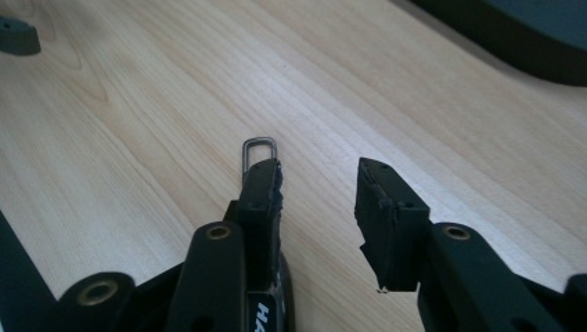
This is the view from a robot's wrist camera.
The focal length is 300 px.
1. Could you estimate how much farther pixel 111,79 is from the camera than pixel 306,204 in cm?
Depth difference is 4.0 cm.
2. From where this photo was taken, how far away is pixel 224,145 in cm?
Depth: 19.5 cm.
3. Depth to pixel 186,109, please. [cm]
20.6 cm or so.
